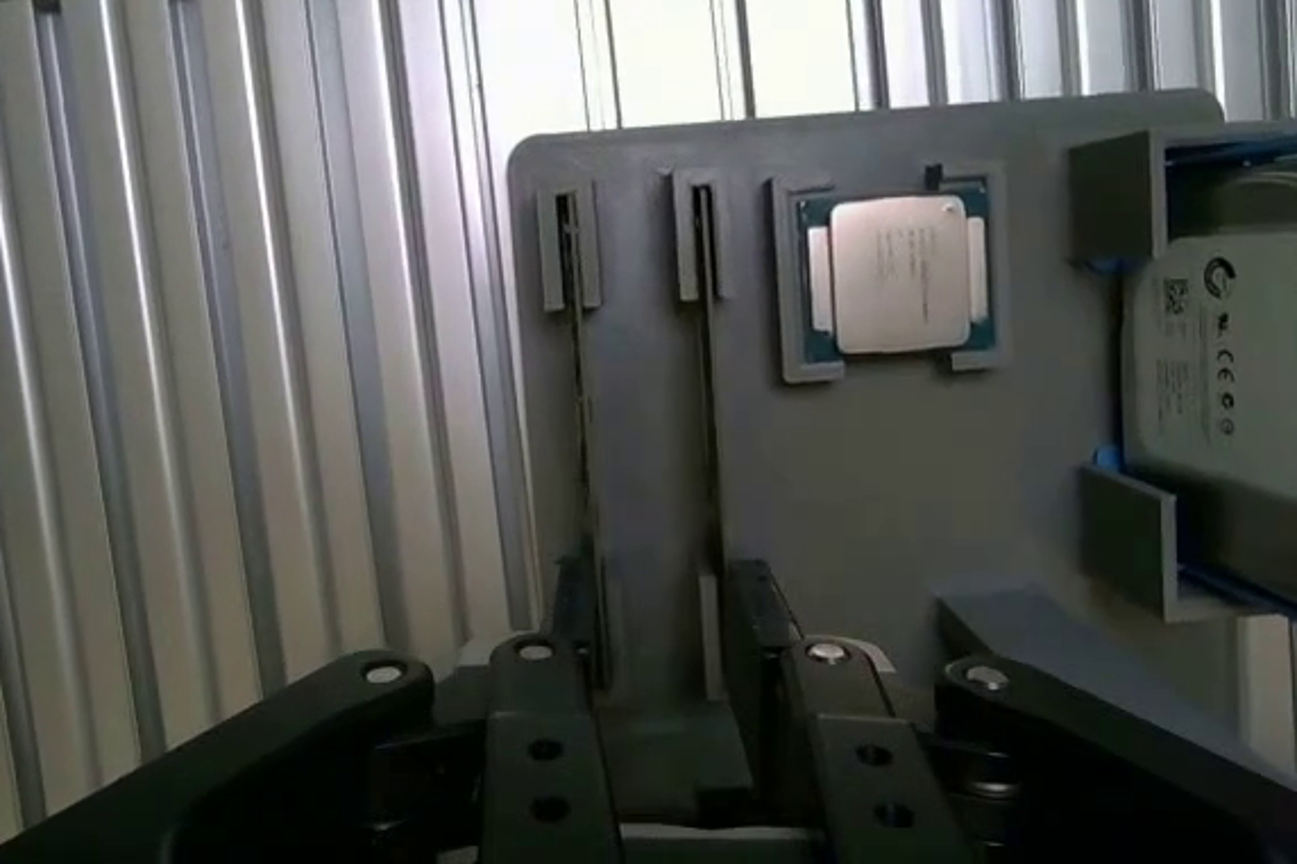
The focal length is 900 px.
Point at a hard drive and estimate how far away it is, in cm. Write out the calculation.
Position in the image: (1225, 368)
Edge pixels: (1218, 166), (1218, 568)
Span in pixels = 568 − 166 = 402 px
Real span ≈ 9.9 cm
Distance from the camera = focal length × real span ÷ span in pixels = 900 × 9.9 ÷ 402 = 22.2 cm
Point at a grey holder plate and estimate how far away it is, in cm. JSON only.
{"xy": [885, 527], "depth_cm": 26.1}
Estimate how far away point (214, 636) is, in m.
0.274
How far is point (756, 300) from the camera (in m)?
0.257
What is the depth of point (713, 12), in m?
0.263
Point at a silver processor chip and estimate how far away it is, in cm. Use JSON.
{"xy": [899, 275], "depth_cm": 24.3}
